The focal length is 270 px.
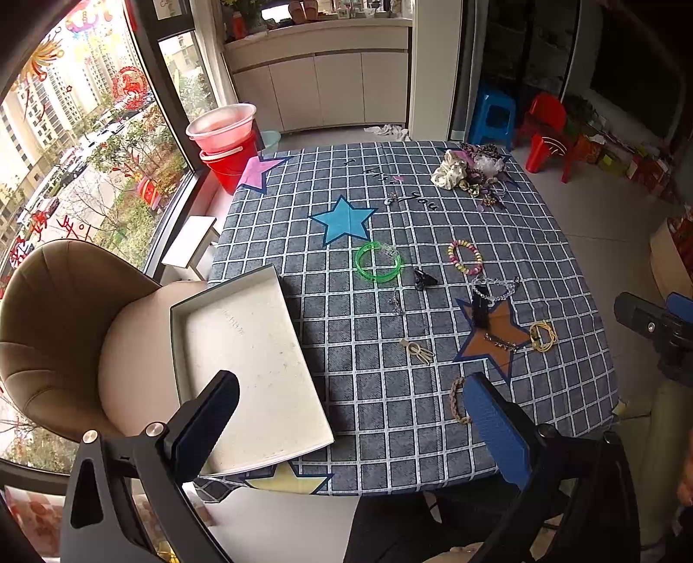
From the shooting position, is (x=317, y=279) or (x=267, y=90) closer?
(x=317, y=279)

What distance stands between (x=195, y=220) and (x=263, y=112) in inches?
39.64

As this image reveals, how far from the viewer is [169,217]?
3.754 ft

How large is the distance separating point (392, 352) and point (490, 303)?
0.618 feet

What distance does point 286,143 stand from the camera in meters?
1.639

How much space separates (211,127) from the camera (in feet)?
3.861

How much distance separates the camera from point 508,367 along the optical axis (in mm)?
349

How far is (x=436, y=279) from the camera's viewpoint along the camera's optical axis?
1.413 ft

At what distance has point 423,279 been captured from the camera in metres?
0.419

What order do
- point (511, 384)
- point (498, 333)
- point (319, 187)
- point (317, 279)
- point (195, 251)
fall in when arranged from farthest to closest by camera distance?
point (195, 251), point (319, 187), point (317, 279), point (498, 333), point (511, 384)

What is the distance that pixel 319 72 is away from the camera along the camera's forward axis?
1.239 m

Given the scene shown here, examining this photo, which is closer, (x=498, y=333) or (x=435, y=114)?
(x=498, y=333)

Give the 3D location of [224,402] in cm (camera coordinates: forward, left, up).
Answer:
(9.3, 5.0, -4.3)

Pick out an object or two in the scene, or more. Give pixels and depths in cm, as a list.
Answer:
- white tray (256, 368): 37.3 cm

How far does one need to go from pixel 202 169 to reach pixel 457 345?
5.510ft

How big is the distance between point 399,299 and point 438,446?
230 mm

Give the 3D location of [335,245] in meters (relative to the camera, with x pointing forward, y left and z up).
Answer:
(0.476, 0.025, 0.090)

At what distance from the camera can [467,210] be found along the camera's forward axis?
502 mm
